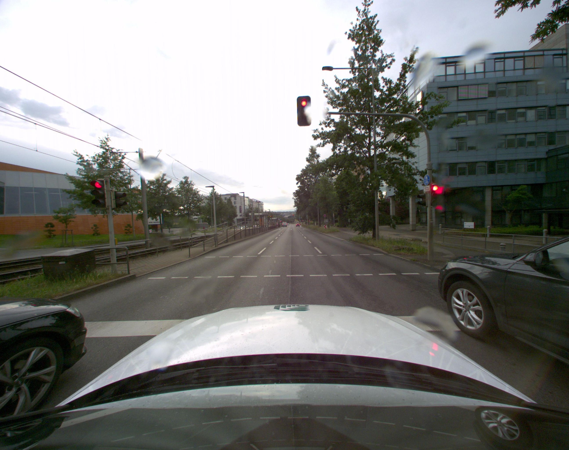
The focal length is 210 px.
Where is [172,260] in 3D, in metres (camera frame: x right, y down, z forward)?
(-5.18, 1.64, 9.53)

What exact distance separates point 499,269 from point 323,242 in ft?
50.9

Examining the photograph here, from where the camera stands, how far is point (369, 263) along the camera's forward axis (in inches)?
323

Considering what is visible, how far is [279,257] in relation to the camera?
10.1 m

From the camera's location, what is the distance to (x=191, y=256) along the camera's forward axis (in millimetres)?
10576

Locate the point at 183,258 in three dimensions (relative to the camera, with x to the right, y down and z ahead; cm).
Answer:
(-497, 164, 1008)

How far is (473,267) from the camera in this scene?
277 cm

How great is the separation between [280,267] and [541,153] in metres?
41.3

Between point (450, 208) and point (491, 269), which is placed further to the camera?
point (450, 208)

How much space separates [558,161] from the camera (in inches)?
1071

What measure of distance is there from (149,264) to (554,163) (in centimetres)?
4731

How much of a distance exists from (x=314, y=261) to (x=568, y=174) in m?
38.3

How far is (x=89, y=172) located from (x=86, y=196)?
16.5 ft

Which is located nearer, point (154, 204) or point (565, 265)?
point (565, 265)

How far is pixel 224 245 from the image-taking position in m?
15.2

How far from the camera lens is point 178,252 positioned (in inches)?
488

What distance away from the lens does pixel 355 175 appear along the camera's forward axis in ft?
50.5

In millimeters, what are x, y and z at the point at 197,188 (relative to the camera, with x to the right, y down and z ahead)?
(-22956, -8652, 53490)

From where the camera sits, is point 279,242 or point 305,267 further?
point 279,242

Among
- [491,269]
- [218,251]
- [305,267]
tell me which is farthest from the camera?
[218,251]

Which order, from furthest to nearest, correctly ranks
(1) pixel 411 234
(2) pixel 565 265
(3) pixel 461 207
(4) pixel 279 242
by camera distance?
1. (3) pixel 461 207
2. (1) pixel 411 234
3. (4) pixel 279 242
4. (2) pixel 565 265

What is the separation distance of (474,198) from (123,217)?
6678 cm

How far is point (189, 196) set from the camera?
166 feet
